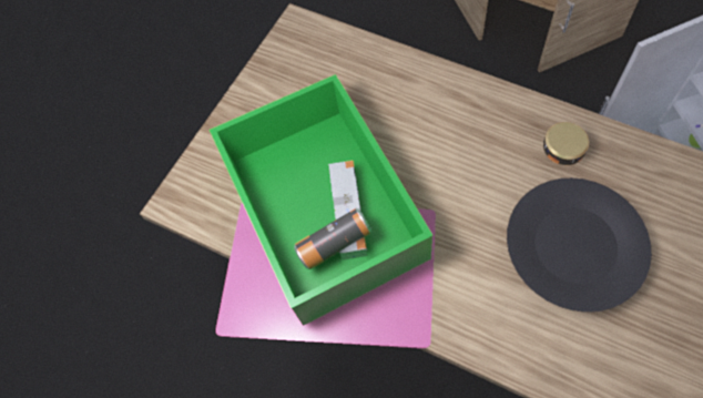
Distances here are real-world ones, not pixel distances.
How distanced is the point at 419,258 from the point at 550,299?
240 mm

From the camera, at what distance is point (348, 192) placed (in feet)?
3.840

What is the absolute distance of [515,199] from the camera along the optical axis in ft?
3.882

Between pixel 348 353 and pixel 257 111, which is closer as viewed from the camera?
pixel 257 111

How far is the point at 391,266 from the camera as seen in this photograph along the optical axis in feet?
3.523

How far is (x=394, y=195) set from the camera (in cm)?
113.9

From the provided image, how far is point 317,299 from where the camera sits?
1.036 metres

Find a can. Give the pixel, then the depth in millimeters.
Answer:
(332, 238), 1096 millimeters

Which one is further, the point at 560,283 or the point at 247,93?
the point at 247,93

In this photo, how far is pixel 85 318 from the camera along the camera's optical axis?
7.045 feet

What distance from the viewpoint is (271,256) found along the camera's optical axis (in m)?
1.048

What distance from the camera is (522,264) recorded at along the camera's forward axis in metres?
1.111

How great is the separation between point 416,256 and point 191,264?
4.242 feet

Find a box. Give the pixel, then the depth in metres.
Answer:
(346,202), 1.162 metres

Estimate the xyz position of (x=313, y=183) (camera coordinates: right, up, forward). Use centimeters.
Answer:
(-7.5, 3.1, 123.1)

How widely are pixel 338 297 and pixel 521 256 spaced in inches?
13.41

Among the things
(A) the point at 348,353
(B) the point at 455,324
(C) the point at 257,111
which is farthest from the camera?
(A) the point at 348,353

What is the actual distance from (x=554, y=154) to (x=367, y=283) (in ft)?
1.462

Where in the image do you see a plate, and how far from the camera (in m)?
[579, 244], 1.129 m

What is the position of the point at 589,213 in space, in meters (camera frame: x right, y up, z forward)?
(0.452, -0.028, 1.152)
